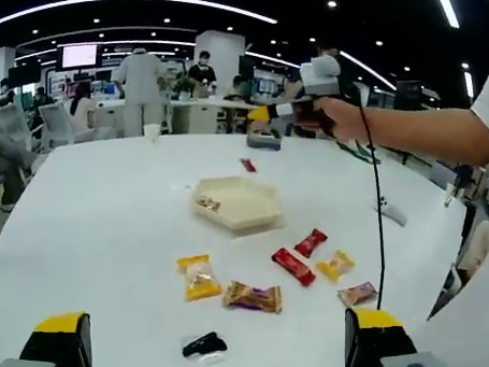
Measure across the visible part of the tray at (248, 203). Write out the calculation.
Physical span ~ 20.3 cm
Opposite edges: (192, 203), (278, 203)
Span in the image = 278 - 192 = 86 px
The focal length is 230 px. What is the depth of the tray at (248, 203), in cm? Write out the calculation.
Distance = focal length * physical span / span in the image = 230 * 20.3 / 86 = 54.3 cm
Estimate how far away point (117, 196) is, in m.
0.527
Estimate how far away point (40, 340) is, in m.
0.058
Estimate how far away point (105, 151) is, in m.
0.832
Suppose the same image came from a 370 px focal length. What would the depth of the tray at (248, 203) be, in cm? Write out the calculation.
Distance = focal length * physical span / span in the image = 370 * 20.3 / 86 = 87.3 cm
